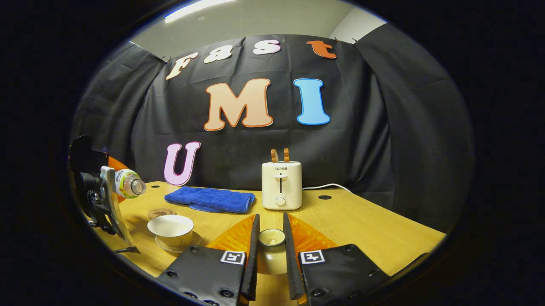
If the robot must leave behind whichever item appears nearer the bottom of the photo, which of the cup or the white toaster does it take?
the white toaster

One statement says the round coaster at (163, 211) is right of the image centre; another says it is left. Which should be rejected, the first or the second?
the first

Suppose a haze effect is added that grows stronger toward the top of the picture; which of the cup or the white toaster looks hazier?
the white toaster

